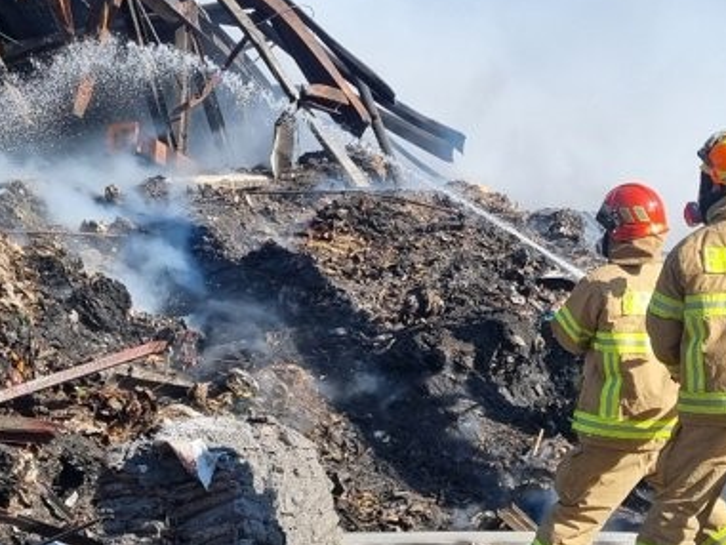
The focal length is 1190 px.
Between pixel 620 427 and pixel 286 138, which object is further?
pixel 286 138

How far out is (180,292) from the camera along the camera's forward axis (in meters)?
10.2

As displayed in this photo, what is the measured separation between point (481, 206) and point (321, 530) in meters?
7.51

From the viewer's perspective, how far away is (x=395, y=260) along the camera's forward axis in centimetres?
1022

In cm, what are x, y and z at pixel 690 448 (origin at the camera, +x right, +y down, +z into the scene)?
(116, 62, 412)

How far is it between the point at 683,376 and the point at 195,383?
193 inches

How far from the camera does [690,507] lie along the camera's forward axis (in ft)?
13.3

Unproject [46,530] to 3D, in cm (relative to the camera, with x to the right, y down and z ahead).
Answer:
(-167, 138, 640)

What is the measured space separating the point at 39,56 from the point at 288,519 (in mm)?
8816

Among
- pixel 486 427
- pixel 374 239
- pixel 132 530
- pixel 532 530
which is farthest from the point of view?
pixel 374 239

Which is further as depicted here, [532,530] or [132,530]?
[532,530]

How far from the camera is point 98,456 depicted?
24.6ft

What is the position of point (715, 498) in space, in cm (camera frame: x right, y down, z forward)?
(128, 82, 419)

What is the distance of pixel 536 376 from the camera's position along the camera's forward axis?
27.9 feet

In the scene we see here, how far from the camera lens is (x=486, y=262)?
10086 mm

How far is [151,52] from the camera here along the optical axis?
12062 mm

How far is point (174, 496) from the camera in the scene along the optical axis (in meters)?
5.13

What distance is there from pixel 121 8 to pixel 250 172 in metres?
2.20

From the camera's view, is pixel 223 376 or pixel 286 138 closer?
pixel 223 376

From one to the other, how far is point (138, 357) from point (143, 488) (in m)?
3.54

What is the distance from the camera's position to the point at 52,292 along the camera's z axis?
932 cm

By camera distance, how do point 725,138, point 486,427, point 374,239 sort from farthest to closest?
point 374,239 > point 486,427 > point 725,138

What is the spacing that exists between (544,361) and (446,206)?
315cm
